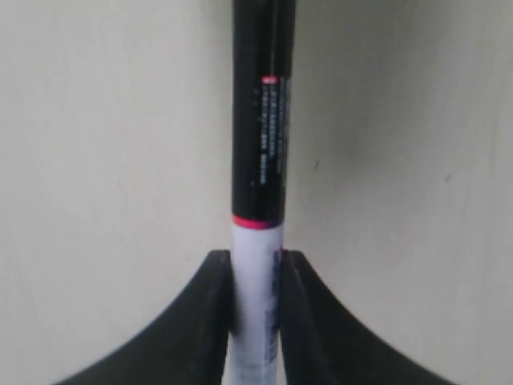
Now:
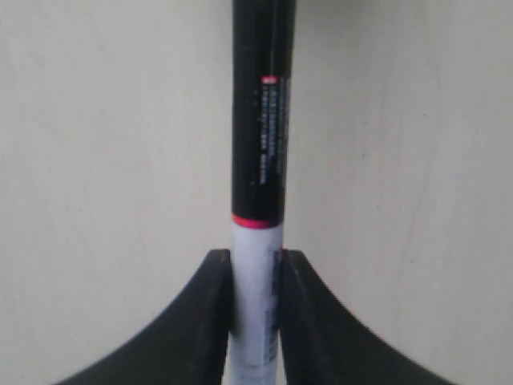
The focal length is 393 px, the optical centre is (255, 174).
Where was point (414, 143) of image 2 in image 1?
out of view
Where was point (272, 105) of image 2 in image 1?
moved
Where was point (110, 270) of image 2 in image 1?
[98, 152]
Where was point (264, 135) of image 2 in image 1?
moved
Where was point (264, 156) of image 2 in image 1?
moved
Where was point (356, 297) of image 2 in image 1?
[427, 138]
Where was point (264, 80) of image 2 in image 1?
moved
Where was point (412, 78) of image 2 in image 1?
out of view
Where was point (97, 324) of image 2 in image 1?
[89, 230]
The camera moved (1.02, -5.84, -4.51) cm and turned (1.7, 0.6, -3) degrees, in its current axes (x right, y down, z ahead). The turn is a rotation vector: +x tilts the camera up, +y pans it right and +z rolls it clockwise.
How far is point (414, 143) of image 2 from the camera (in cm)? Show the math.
In image 1: out of view, so can't triangulate
Depth ≈ 14.1 cm
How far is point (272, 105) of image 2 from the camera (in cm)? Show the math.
In image 1: it moved, so can't triangulate
Depth ≈ 8.6 cm
